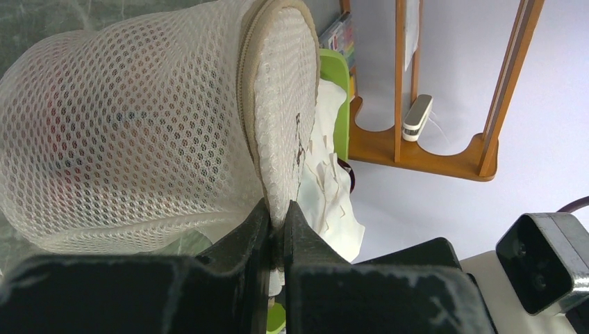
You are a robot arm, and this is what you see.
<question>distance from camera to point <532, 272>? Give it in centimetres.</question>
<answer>15.9</answer>
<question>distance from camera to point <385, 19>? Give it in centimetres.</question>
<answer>57.4</answer>
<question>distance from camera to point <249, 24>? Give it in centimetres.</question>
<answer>12.2</answer>
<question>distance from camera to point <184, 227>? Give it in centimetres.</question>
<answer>14.8</answer>
